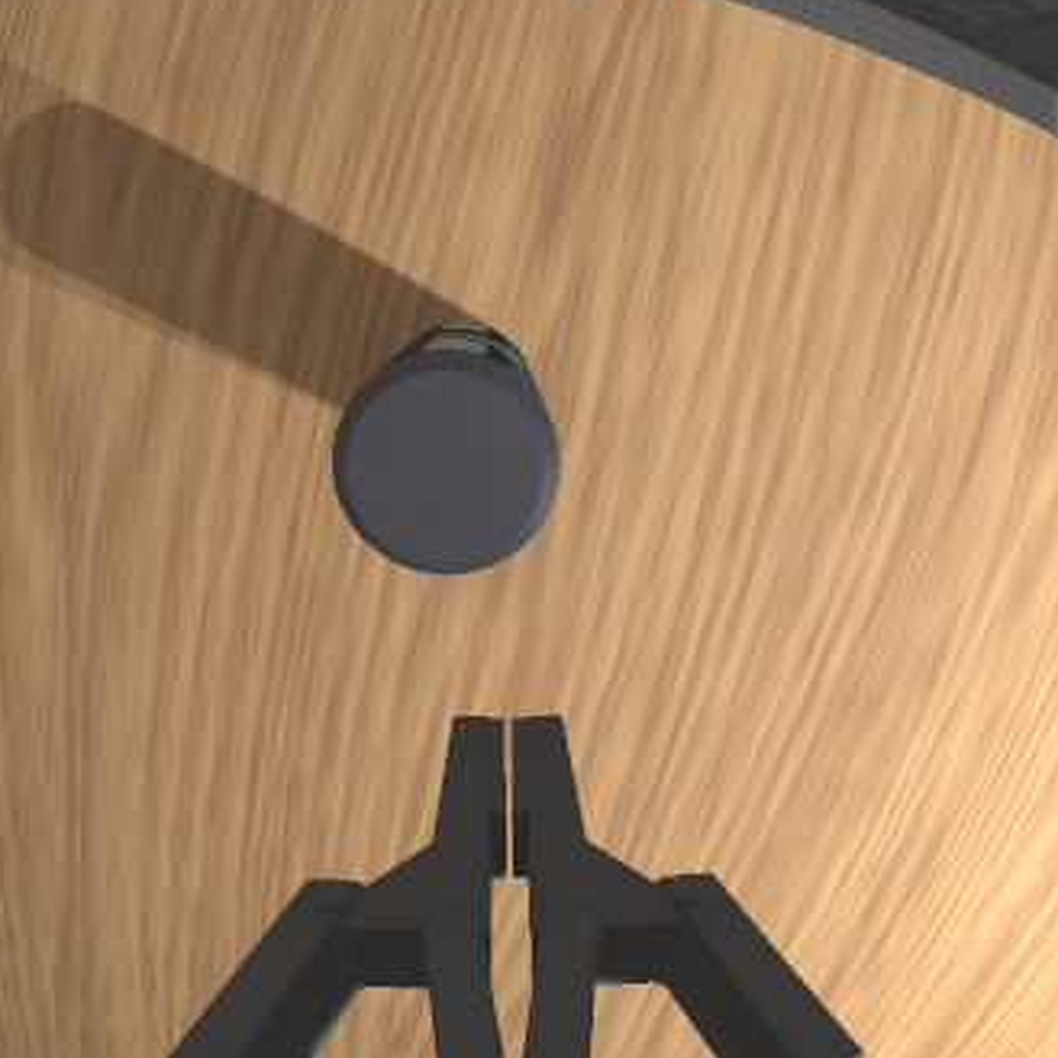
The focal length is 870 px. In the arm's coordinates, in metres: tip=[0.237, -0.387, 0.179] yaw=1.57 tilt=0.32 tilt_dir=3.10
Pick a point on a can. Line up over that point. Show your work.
Can: pixel (446, 453)
Going straight down, the gripper lands at: (496, 470)
Offset right in the image ≈ -0.012 m
Offset up in the image ≈ 0.035 m
Image right, in the arm's axes = (cos(yaw), sin(yaw)) = (cos(1.57), sin(1.57)) = (0.001, 1.000)
Image up, in the arm's axes = (-sin(yaw), cos(yaw)) = (-1.000, 0.001)
Move = offset right × image right + offset up × image up = -0.012 × (0.001, 1.000) + 0.035 × (-1.000, 0.001) = (-0.035, -0.012) m
Goal = tip + move = (0.237, -0.387) + (-0.035, -0.012) = (0.202, -0.399) m
Distance to move = √((-0.035)² + (-0.012)²) = 0.037 m
Lined up to begin with (within 0.02 m)? 0.037 ≥ 0.02, so no
